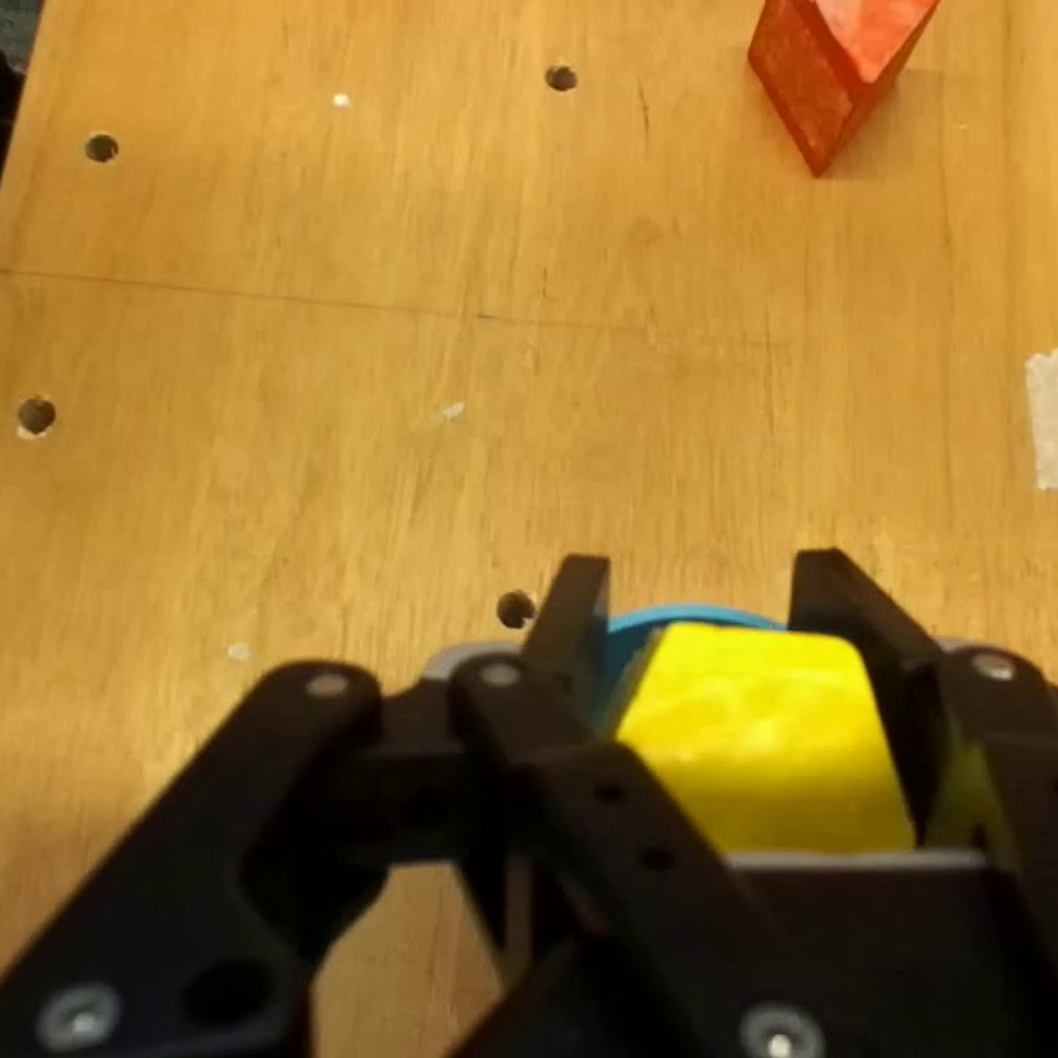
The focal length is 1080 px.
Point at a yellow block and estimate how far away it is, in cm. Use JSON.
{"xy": [754, 717], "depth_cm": 13.3}
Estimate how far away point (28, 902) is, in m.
0.247
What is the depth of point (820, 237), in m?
0.307
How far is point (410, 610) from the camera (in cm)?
27.1
